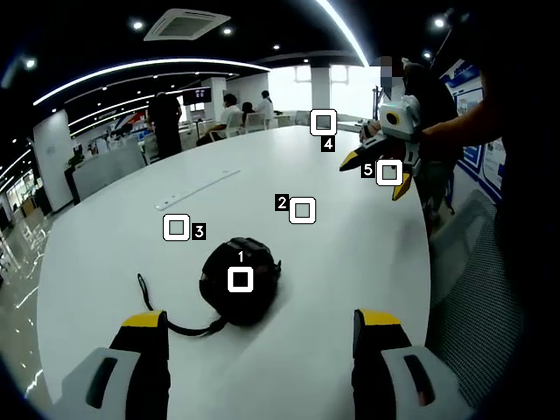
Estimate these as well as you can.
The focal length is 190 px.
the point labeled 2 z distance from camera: 388 mm
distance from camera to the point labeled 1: 160 mm
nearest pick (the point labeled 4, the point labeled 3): the point labeled 3
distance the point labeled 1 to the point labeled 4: 5612 mm
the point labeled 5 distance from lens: 610 mm
